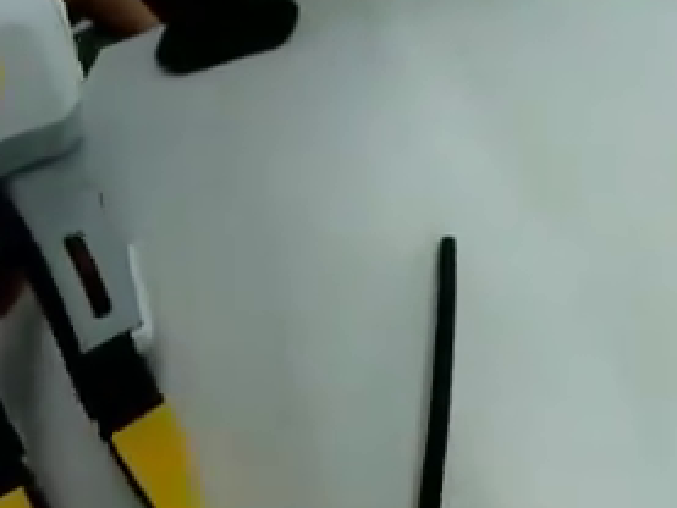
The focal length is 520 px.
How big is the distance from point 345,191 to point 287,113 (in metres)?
0.075

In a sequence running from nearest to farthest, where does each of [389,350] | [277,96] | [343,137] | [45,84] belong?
1. [45,84]
2. [389,350]
3. [343,137]
4. [277,96]

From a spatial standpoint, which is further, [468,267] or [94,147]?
[94,147]

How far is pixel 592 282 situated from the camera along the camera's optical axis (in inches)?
7.09

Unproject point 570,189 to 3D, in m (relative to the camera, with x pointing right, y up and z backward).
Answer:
(0.102, 0.030, -0.213)

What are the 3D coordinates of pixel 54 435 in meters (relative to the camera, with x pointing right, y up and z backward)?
(-0.116, -0.067, -0.174)

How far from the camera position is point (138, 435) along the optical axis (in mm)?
131

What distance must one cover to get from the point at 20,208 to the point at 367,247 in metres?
0.131

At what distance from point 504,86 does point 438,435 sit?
7.89 inches

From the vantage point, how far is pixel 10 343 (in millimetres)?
207

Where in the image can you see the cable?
(438, 399)

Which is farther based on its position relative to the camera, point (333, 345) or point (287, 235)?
point (287, 235)

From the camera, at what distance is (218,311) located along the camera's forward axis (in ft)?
0.650

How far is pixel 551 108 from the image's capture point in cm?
25.2

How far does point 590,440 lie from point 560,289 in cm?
6.0

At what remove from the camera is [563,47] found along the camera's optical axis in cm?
29.4

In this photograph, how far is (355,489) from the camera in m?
0.147

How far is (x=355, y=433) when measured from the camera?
0.521 feet
